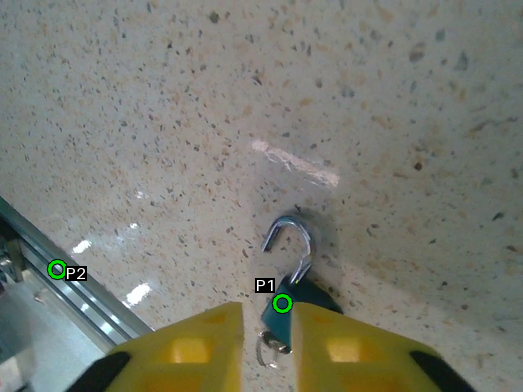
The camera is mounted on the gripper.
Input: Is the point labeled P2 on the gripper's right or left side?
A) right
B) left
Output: B
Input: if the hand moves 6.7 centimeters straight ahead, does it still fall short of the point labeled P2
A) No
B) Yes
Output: B
